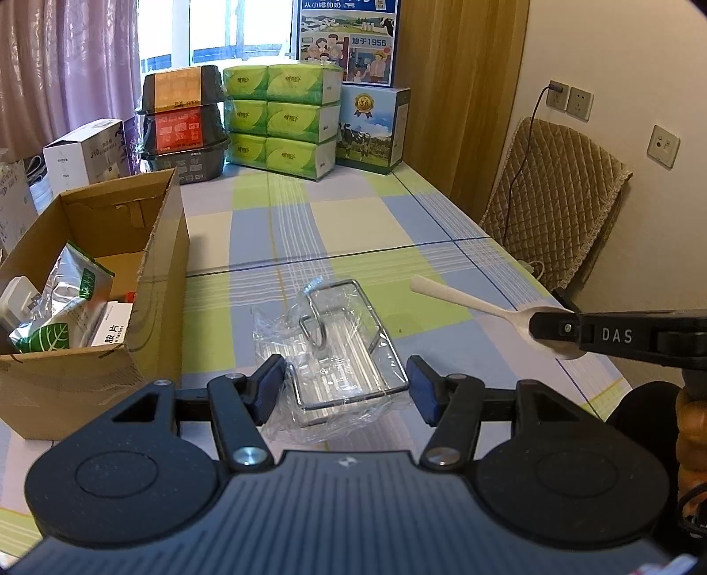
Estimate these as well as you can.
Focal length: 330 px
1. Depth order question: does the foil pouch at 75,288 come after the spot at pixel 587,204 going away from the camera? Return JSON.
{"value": false}
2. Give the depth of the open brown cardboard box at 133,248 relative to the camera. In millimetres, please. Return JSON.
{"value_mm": 450}
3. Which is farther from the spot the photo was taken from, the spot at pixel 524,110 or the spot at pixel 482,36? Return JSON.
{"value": "spot at pixel 524,110"}
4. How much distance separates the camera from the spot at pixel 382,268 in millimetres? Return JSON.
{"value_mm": 474}
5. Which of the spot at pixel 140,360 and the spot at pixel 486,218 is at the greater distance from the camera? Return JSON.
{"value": "spot at pixel 486,218"}
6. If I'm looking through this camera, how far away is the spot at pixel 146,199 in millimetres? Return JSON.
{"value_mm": 411}
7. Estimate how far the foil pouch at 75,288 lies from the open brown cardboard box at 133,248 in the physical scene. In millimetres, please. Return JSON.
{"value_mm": 202}
